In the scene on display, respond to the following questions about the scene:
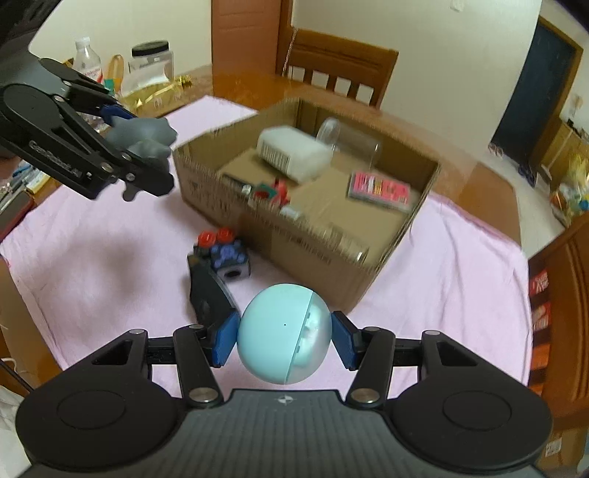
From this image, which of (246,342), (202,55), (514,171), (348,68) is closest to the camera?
(246,342)

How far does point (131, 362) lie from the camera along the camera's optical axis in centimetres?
6.7

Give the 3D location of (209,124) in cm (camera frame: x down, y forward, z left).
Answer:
(-24.1, 46.0, 14.4)

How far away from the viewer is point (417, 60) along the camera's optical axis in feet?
4.644

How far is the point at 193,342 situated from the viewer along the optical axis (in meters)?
0.085

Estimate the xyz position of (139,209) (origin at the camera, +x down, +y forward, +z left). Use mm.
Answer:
(-58, 323, 195)

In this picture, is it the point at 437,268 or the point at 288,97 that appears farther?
the point at 288,97

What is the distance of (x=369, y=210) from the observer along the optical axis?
334 mm

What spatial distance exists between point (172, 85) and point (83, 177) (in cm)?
49.6

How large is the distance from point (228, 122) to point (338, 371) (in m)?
0.452

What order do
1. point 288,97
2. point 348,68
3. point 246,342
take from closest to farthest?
point 246,342, point 288,97, point 348,68

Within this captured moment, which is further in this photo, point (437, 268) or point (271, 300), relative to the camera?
point (437, 268)

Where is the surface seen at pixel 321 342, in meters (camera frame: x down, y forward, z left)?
(0.043, 0.126, -0.017)

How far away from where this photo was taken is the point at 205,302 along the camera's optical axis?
0.233m

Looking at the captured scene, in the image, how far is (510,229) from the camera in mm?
373

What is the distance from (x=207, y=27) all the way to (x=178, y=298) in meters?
1.666

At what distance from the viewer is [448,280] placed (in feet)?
0.959

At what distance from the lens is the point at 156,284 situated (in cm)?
26.3

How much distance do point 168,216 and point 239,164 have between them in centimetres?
12.1

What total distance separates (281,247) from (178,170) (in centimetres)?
15.5

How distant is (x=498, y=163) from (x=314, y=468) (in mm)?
3271

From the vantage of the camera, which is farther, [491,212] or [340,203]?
[491,212]

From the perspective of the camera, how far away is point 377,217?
0.327m
